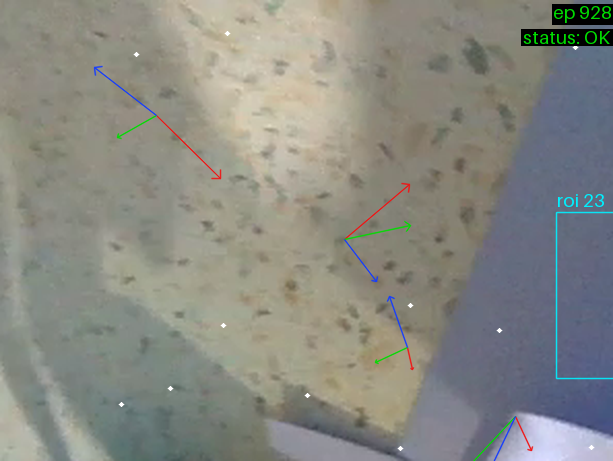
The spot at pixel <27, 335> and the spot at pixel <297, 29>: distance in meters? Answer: roughly 0.118 m
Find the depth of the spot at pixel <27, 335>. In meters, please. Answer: roughly 0.207 m
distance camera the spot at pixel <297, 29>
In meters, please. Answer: roughly 0.133 m
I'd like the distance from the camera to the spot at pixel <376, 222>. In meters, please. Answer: roughly 0.127 m
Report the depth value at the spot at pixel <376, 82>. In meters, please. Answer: roughly 0.124 m
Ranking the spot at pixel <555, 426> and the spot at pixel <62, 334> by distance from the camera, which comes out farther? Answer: the spot at pixel <62, 334>
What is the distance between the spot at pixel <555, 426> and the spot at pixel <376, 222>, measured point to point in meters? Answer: roughly 0.041 m
